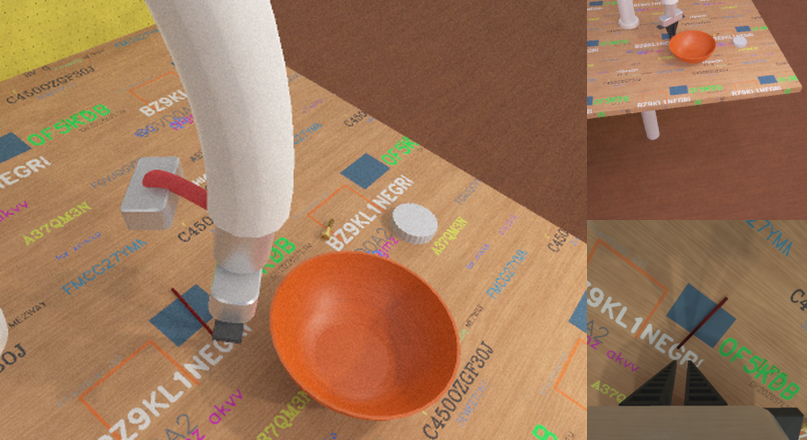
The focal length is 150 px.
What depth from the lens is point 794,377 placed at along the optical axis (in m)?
0.187

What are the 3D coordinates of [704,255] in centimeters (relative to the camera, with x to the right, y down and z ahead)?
(0.7, -7.5, 15.1)

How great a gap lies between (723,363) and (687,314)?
0.073 meters

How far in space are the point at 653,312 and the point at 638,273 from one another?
4.3cm

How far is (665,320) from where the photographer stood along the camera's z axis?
0.543ft

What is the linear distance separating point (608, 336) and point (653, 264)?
96 mm

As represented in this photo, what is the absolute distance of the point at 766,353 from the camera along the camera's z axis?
17.8cm

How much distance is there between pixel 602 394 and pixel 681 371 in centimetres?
10.7

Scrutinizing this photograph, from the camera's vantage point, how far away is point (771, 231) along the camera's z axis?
0.483 feet

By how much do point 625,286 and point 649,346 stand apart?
71 mm

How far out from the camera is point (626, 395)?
0.614 feet

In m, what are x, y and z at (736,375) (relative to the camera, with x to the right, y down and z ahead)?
(0.048, 0.055, 0.184)

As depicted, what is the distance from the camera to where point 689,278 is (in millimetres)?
156

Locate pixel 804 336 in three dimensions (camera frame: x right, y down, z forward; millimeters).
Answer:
(122, 8, 174)

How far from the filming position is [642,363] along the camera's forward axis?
0.581ft

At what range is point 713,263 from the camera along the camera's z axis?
153 mm

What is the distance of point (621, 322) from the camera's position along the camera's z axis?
165mm
